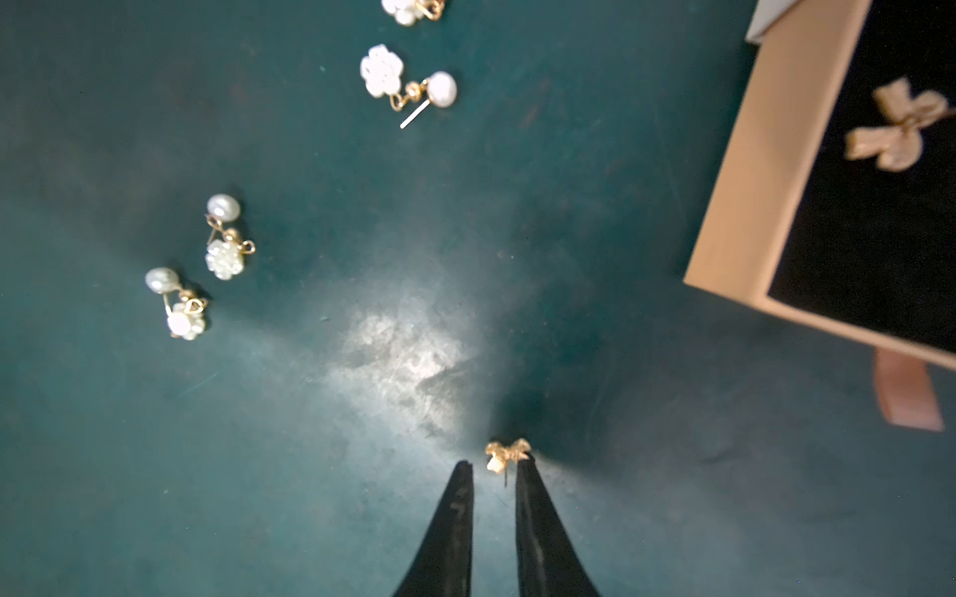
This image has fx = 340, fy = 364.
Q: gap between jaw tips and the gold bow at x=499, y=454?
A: About 17 millimetres.
